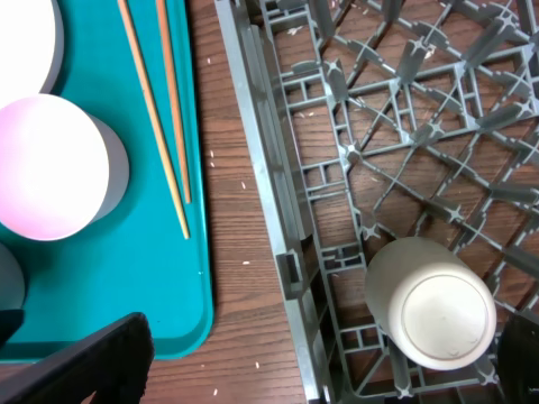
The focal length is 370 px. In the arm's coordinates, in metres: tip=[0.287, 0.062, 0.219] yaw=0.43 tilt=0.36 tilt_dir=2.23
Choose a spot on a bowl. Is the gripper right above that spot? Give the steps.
Bowl: at (51, 156)
Going straight down, the gripper lands at: (347, 222)
Error right in the picture ≈ -0.274 m
Error up in the picture ≈ 0.057 m
Picture right, in the arm's axes = (cos(yaw), sin(yaw)) = (cos(0.43), sin(0.43)) = (0.909, 0.417)
Picture up, in the arm's axes = (-sin(yaw), cos(yaw)) = (-0.417, 0.909)
Move = error right · picture right + error up · picture up = -0.274 · (0.909, 0.417) + 0.057 · (-0.417, 0.909) = (-0.273, -0.062) m
New position = tip + move = (0.287, 0.062) + (-0.273, -0.062) = (0.014, 0.000) m
Length of the move = √((-0.273)² + (-0.062)²) = 0.280 m
Lined up (within 0.02 m)? 0.280 ≥ 0.02, so no
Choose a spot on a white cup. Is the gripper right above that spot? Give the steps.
White cup: at (430, 301)
Going straight down, the gripper lands at: (347, 222)
Error right in the picture ≈ 0.046 m
Error up in the picture ≈ -0.022 m
Picture right, in the arm's axes = (cos(yaw), sin(yaw)) = (cos(0.43), sin(0.43)) = (0.909, 0.417)
Picture up, in the arm's axes = (-sin(yaw), cos(yaw)) = (-0.417, 0.909)
Move = error right · picture right + error up · picture up = 0.046 · (0.909, 0.417) + (-0.022) · (-0.417, 0.909) = (0.051, -0.001) m
New position = tip + move = (0.287, 0.062) + (0.051, -0.001) = (0.338, 0.061) m
Length of the move = √(0.051² + (-0.001)²) = 0.051 m
Lined up (within 0.02 m)? 0.051 ≥ 0.02, so no
